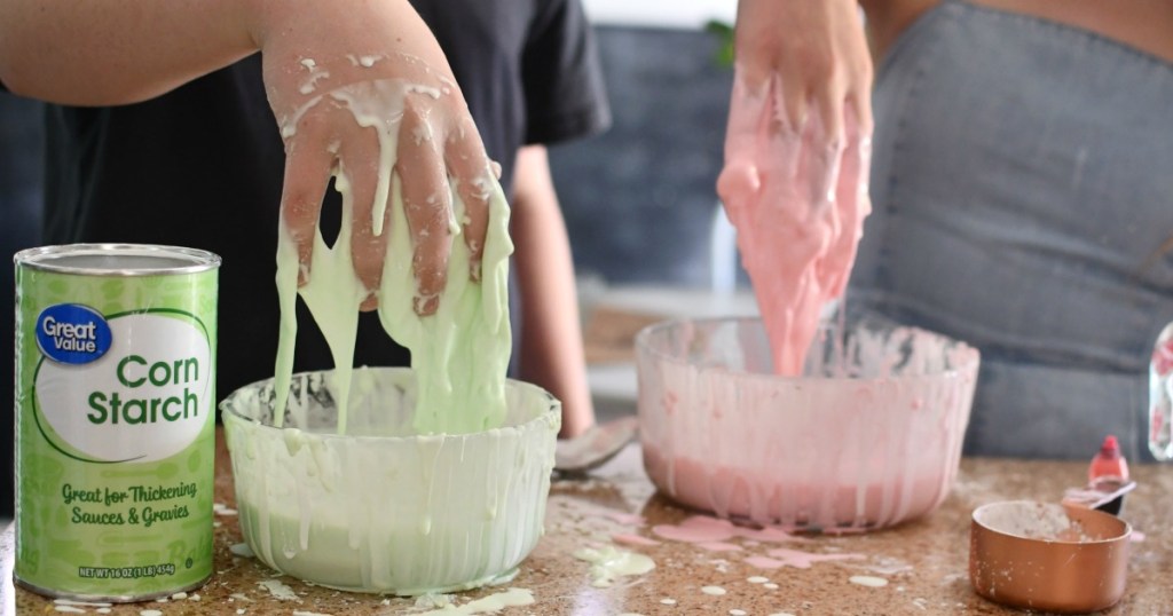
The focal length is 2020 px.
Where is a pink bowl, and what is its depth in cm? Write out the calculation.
Pixel: (804, 421)
Edges: (640, 415), (965, 428)
Size in the image = √((965 - 640)² + (428 - 415)²) = 325 px
Real size ≈ 15.5 cm
Depth = focal length · real size / size in the image = 2020 · 15.5 / 325 = 96.3 cm
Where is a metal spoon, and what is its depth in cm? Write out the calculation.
Pixel: (593, 445)
Edges: (553, 467), (638, 423)
Size in the image = √((638 - 553)² + (467 - 423)²) = 96 px
Real size ≈ 5.0 cm
Depth = focal length · real size / size in the image = 2020 · 5.0 / 96 = 105.2 cm
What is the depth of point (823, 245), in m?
0.999
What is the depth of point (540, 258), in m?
1.319
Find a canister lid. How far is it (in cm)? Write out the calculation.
Pixel: (118, 258)
Edges: (13, 258), (220, 261)
Size in the image = √((220 - 13)² + (261 - 258)²) = 207 px
Real size ≈ 8.3 cm
Depth = focal length · real size / size in the image = 2020 · 8.3 / 207 = 81.0 cm
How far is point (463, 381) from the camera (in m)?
0.880
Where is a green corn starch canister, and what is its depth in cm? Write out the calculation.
Pixel: (116, 420)
Edges: (112, 600), (116, 244)
Size in the image = √((116 - 112)² + (600 - 244)²) = 356 px
Real size ≈ 14.0 cm
Depth = focal length · real size / size in the image = 2020 · 14.0 / 356 = 79.4 cm
